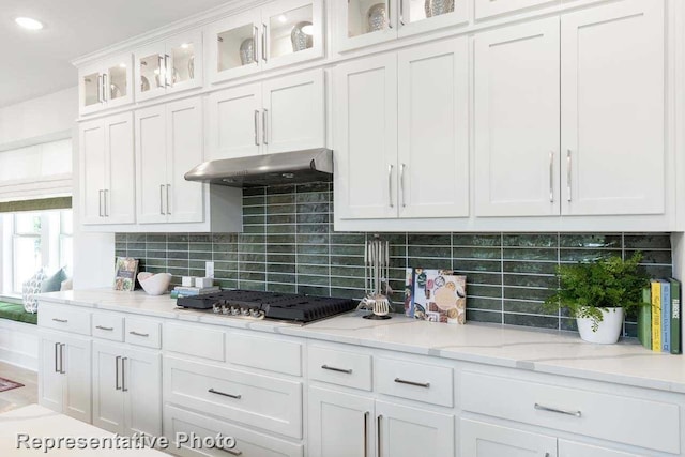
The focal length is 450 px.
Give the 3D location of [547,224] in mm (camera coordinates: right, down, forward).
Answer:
(814, -17, 1787)

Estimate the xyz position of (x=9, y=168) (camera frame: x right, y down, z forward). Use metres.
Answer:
(-3.75, -0.67, 5.06)

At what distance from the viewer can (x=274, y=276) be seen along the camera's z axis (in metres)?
2.91

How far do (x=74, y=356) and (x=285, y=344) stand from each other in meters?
1.78

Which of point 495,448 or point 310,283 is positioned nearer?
point 495,448

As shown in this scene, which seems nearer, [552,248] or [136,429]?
[552,248]

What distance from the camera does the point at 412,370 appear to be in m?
1.78

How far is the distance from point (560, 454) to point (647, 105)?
1248 millimetres

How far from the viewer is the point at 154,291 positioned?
10.6 feet

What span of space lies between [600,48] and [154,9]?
93.4 inches

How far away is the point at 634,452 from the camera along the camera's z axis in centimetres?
140

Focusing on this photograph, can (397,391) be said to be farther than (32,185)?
No

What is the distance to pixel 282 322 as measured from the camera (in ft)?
7.22

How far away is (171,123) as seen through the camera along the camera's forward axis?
2926 mm

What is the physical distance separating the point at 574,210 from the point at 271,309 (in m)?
1.43

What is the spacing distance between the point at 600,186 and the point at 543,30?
66cm

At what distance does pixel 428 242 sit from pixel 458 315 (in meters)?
0.41

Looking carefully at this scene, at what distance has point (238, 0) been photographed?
258 centimetres

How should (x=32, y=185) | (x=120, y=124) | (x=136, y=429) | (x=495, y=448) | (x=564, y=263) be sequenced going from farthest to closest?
1. (x=32, y=185)
2. (x=120, y=124)
3. (x=136, y=429)
4. (x=564, y=263)
5. (x=495, y=448)

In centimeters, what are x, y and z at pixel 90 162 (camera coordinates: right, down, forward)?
(-190, -50, 339)

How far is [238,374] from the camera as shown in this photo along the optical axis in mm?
2266

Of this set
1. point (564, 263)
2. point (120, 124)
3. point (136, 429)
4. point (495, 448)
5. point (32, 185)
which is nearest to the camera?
point (495, 448)

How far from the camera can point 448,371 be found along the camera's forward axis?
5.59 ft
